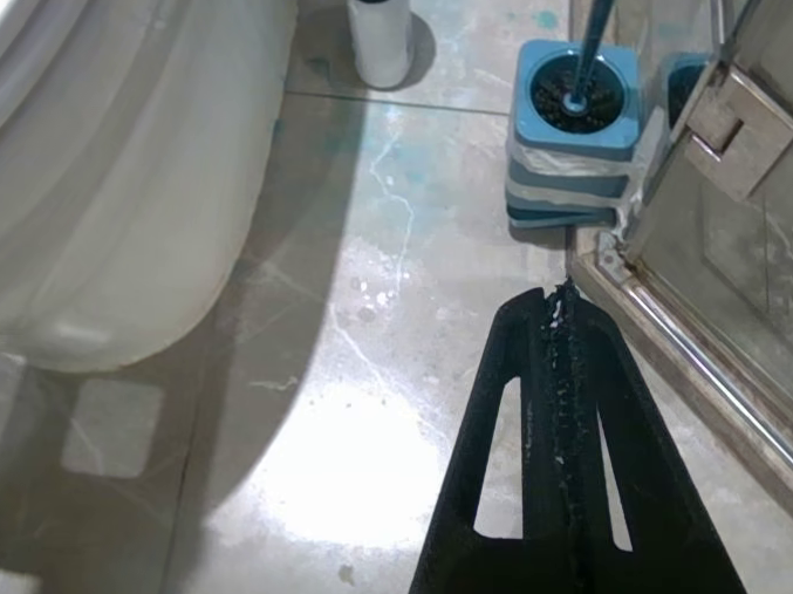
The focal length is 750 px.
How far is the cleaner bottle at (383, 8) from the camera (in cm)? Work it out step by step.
Real size ≈ 5.7 cm
Edges: (348, 10), (409, 7)
Apparent size = √((409 - 348)² + (10 - 7)²) = 61 px
Depth = focal length · real size / apparent size = 750 · 5.7 / 61 = 70.1 cm
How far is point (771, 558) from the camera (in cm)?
68.1
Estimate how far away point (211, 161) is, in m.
0.516
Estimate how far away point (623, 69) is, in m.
0.627
